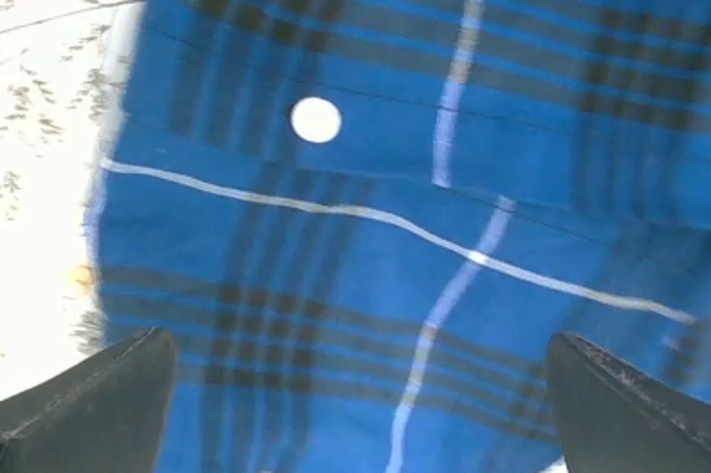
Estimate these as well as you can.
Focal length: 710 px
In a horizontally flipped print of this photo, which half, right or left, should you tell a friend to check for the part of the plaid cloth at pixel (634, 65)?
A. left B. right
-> A. left
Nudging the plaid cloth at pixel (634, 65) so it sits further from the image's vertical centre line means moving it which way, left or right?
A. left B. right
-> B. right
